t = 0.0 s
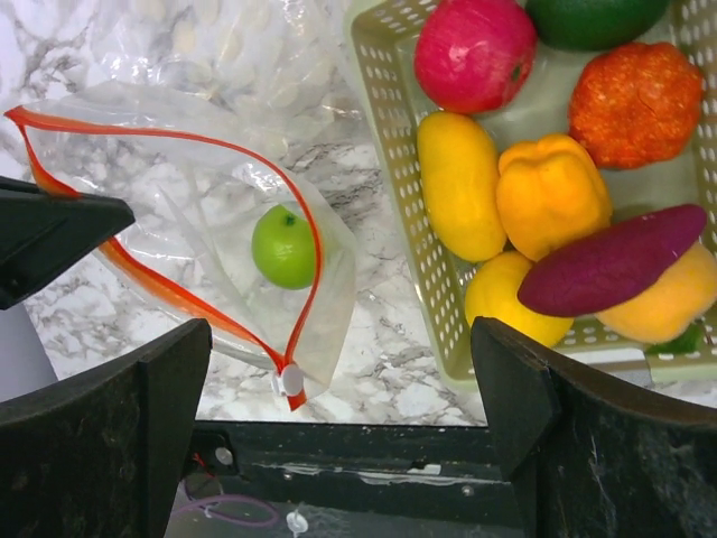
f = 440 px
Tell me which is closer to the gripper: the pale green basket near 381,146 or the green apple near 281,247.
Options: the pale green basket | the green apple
the pale green basket
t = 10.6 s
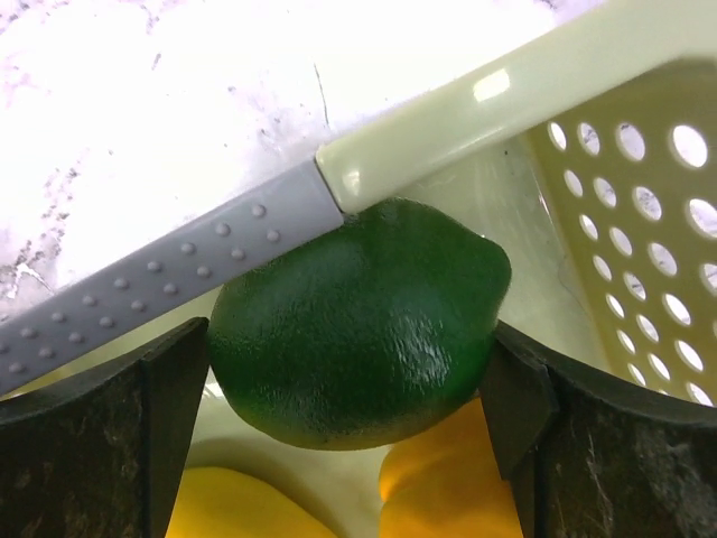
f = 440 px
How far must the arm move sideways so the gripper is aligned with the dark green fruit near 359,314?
right: 6 mm
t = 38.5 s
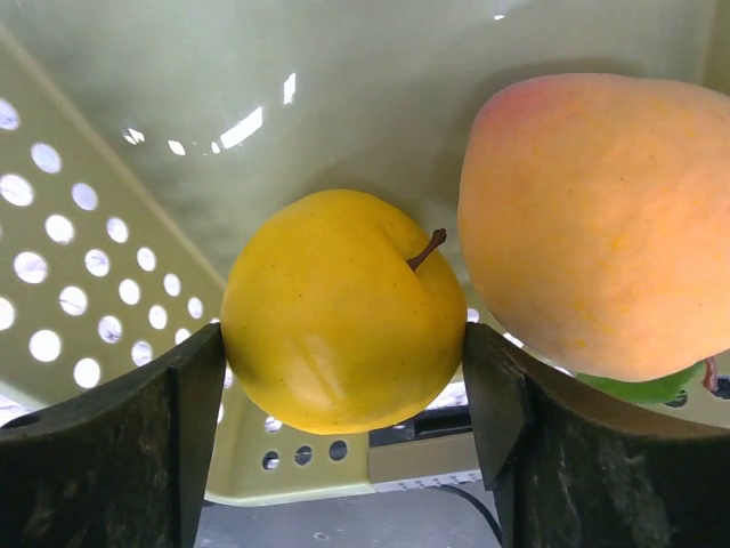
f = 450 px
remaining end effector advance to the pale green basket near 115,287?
9 mm
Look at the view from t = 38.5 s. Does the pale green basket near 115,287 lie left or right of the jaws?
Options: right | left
left
